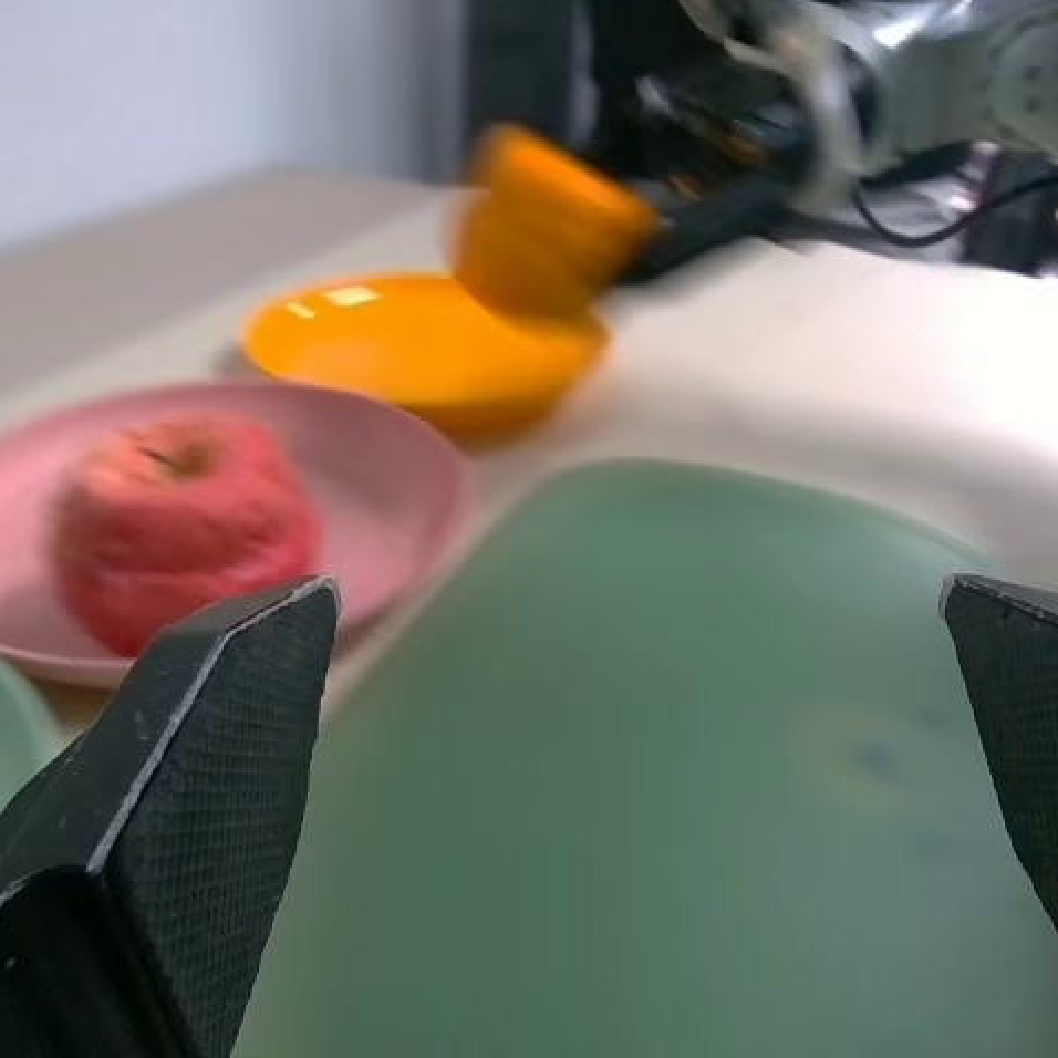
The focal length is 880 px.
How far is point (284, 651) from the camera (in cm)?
8.6
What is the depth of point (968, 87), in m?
0.325
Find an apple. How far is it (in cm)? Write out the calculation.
Location: (187, 514)
Opposite edges: (56, 576), (290, 466)
Size in pixels = sqrt((290 - 56)^2 + (576 - 466)^2) = 259 px
Real size: about 7.5 cm
Depth = focal length * real size / size in pixels = 880 * 7.5 / 259 = 25.5 cm
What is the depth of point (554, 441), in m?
0.424
